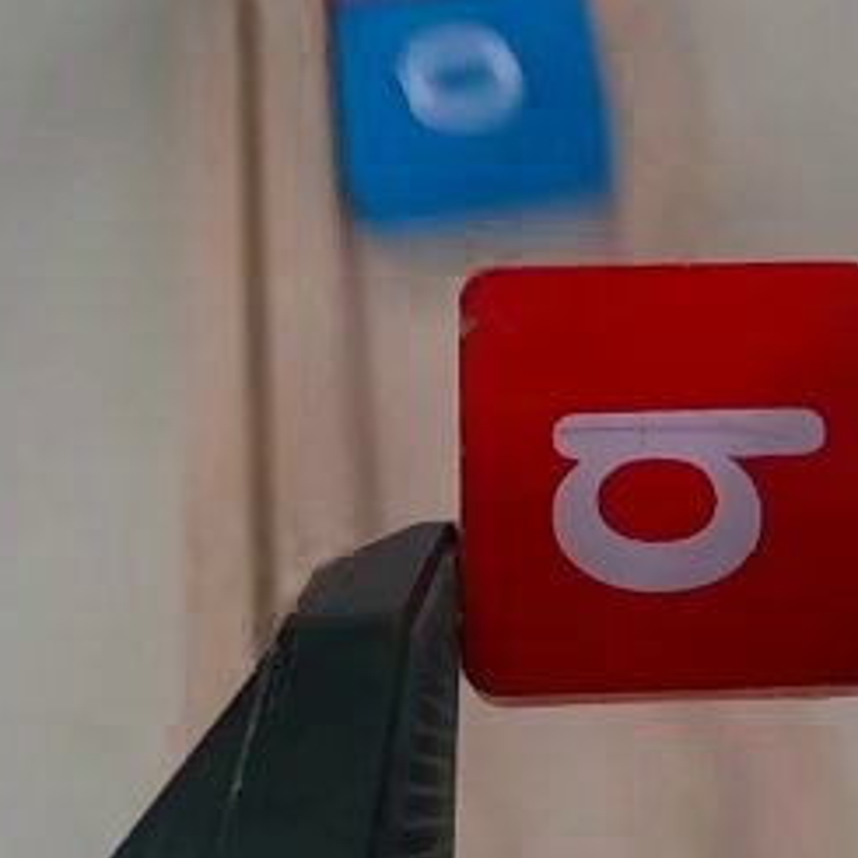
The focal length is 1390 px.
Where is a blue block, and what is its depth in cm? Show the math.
Location: (467, 78)
Edges: (338, 110), (600, 85)
Apparent span = √((600 − 338)² + (110 − 85)²) = 263 px
Actual span ≈ 3.3 cm
Depth = focal length × actual span / apparent span = 1390 × 3.3 / 263 = 17.4 cm
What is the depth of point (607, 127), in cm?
17.4
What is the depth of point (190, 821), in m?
0.067
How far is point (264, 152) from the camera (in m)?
0.179
